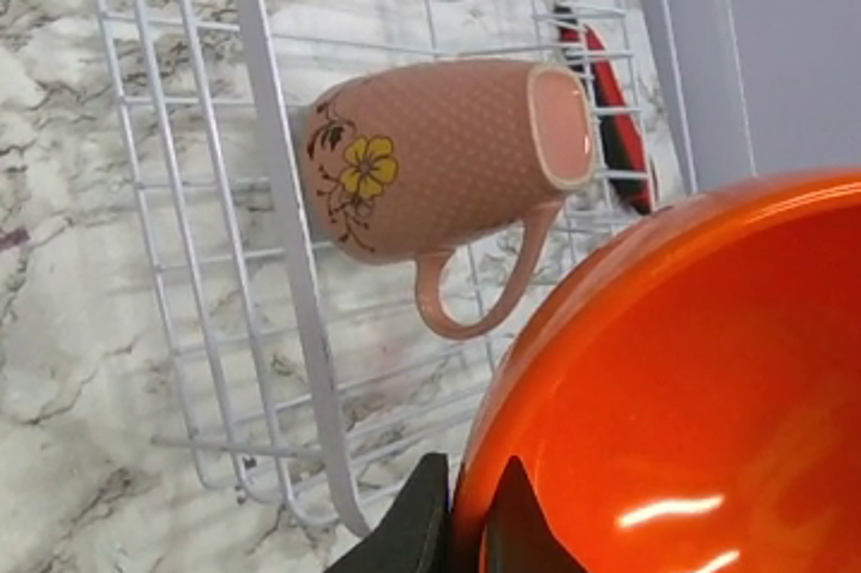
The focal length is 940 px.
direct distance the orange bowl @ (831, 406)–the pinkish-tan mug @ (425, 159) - 8.7 inches.
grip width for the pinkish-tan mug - 4.3 inches.
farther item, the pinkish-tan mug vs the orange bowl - The pinkish-tan mug.
